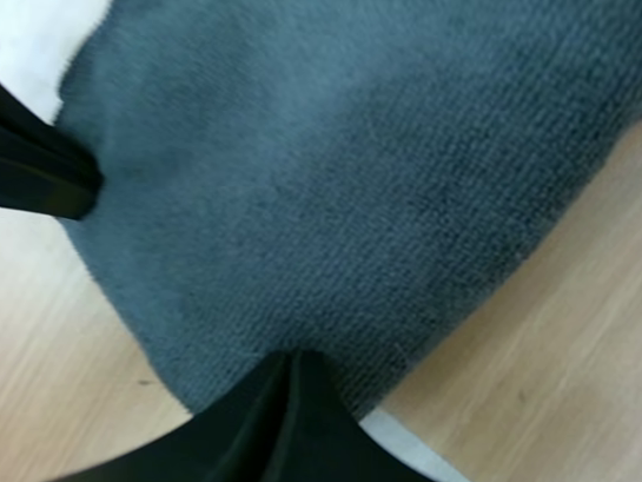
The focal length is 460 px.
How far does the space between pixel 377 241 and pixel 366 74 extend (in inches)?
1.69

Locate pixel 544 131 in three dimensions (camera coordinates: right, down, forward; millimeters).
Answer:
(49, -24, 97)

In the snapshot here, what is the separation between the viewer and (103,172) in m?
0.16

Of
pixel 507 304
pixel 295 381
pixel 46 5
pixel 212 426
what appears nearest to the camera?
pixel 212 426

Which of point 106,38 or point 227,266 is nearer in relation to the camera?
point 227,266

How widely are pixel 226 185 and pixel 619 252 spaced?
10.9cm

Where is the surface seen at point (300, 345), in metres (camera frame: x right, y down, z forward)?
(-0.005, 0.027, 0.118)

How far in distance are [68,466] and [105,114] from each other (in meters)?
0.13

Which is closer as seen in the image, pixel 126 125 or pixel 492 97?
pixel 492 97

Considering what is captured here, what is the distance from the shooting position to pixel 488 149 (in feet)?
0.33

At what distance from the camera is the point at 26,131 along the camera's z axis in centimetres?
15.9

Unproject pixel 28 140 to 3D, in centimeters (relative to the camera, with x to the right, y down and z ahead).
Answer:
(-9.8, -3.4, 15.8)

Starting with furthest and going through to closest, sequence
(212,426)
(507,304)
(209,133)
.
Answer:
(209,133), (507,304), (212,426)

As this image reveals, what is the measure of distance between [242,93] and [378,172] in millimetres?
54

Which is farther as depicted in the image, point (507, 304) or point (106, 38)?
point (106, 38)

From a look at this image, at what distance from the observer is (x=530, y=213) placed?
0.10m

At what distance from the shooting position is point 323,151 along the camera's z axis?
12.0cm

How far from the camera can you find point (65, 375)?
183mm

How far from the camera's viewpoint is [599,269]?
11.4 centimetres

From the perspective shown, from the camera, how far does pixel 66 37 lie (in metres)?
0.20

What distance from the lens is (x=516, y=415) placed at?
0.12 m

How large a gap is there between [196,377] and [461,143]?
0.313ft

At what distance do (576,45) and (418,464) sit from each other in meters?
0.11
